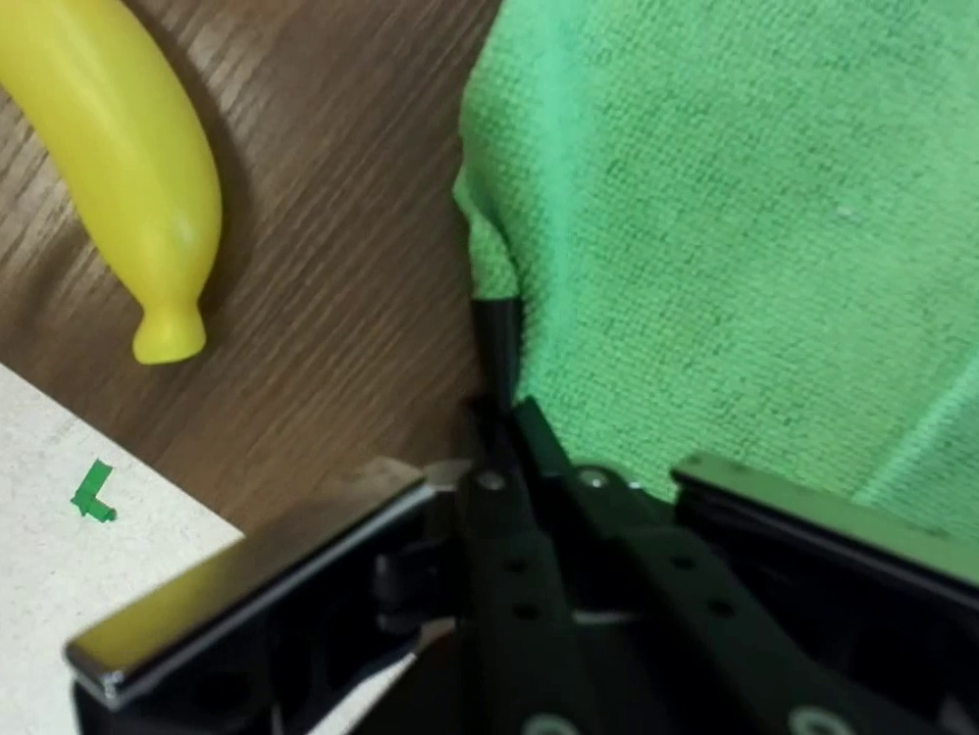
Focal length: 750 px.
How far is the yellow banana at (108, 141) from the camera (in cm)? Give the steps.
Actual size ≈ 3.1 cm
Edge pixels: (60, 173), (186, 92)
Apparent size = √((186 − 60)² + (173 − 92)²) = 150 px
Distance = focal length × actual size / apparent size = 750 × 3.1 / 150 = 15.5 cm
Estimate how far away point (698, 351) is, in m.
0.18
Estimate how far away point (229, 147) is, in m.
0.17
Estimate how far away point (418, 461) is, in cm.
19.3
